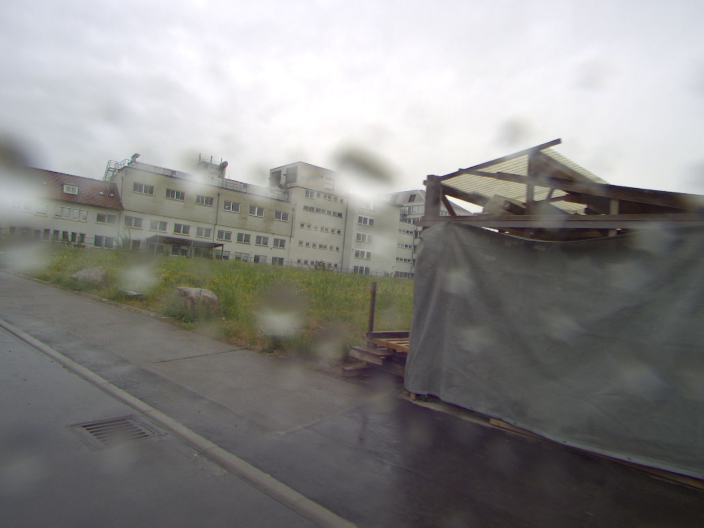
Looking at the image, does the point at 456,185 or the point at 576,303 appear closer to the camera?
the point at 576,303

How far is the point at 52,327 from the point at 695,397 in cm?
849

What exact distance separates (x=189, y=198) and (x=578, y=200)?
69320 mm

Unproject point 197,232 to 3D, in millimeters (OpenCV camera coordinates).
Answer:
(-28279, -5539, 79283)

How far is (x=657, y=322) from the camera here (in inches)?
140

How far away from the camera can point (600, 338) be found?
12.5 ft

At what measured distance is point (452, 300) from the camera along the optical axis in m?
4.75

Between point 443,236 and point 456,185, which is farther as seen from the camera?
point 456,185

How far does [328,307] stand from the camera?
444 inches

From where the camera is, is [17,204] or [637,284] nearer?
[637,284]

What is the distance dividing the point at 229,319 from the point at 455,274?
555 cm

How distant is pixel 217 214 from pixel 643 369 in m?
71.7

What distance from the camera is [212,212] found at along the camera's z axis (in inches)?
2753

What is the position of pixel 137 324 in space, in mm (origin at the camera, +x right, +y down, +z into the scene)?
(-3933, 1067, 7855)

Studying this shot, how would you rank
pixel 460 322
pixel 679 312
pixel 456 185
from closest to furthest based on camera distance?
pixel 679 312, pixel 460 322, pixel 456 185

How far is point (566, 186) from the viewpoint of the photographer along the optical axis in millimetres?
4081

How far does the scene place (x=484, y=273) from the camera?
4.52 metres

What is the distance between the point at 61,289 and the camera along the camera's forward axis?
11918 mm

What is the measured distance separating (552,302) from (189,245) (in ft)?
227

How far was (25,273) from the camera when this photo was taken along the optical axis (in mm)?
14428

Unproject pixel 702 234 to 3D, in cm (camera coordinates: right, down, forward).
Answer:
(270, -22, 339)

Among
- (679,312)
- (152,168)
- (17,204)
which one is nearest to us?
(679,312)

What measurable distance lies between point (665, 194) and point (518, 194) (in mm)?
1985
